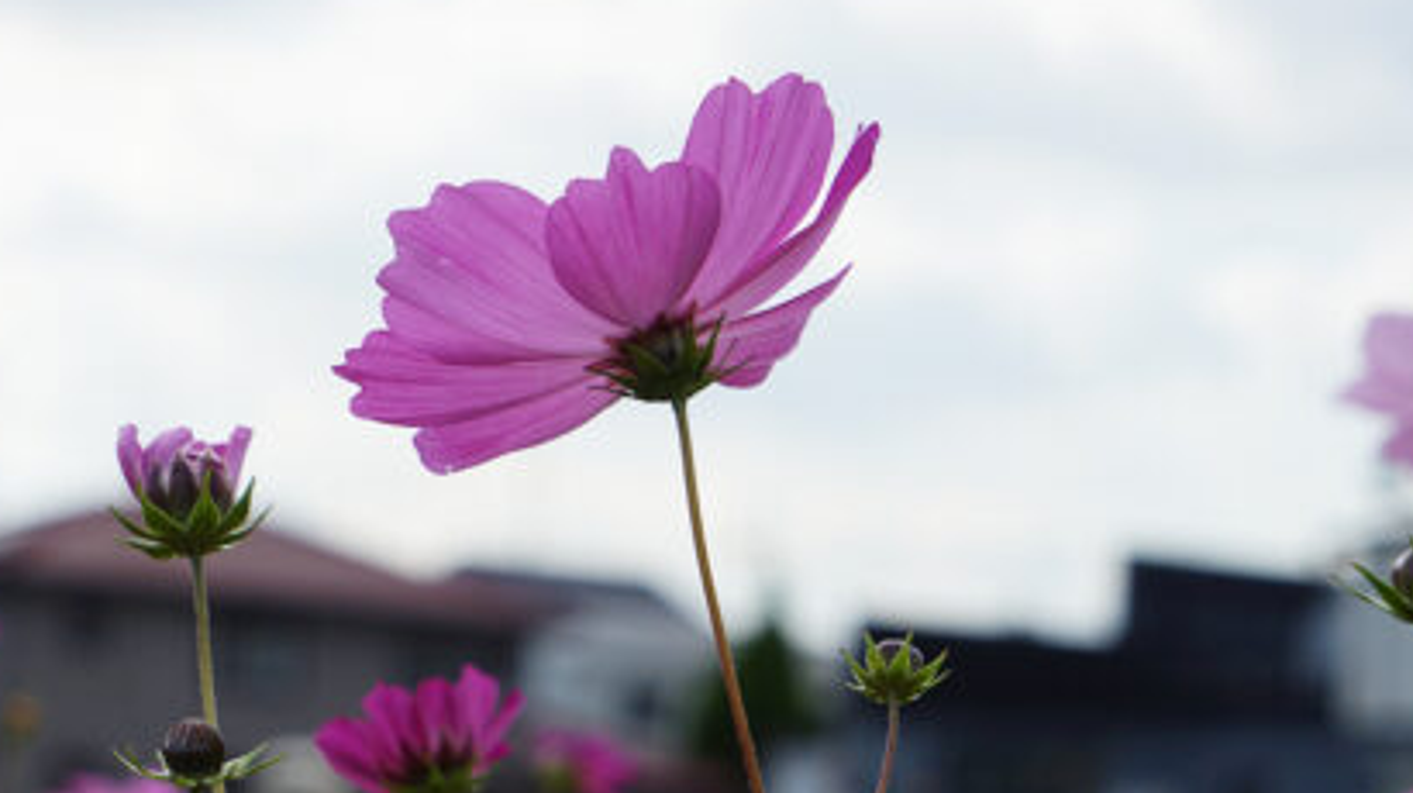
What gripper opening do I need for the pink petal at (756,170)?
About 2 cm
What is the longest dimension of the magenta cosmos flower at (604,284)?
About 8 cm
